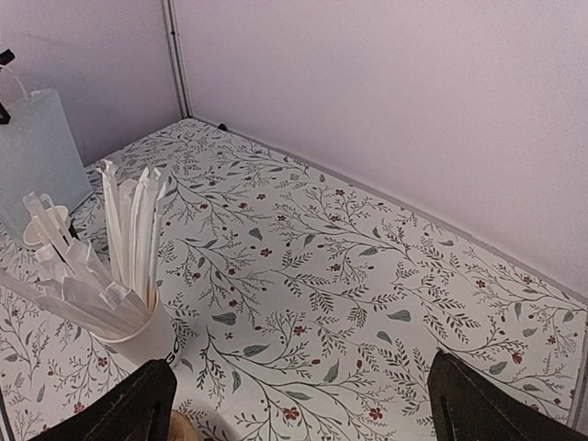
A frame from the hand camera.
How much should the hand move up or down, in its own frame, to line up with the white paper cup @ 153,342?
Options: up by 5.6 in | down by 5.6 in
down by 5.6 in
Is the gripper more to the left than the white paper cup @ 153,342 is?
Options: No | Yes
No
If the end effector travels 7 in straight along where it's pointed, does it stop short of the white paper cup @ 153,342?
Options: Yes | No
No
